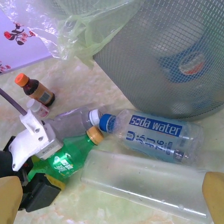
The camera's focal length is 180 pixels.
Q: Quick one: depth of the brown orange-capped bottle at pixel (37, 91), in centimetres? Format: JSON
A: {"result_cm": 43.0}
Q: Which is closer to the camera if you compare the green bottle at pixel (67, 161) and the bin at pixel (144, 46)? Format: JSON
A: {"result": "bin"}
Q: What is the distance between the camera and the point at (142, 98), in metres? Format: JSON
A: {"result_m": 0.268}
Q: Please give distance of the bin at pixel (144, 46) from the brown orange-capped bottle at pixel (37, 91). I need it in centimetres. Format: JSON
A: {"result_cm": 34.0}
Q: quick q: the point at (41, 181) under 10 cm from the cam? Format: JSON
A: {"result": false}
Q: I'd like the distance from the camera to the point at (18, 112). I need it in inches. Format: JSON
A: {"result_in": 20.7}
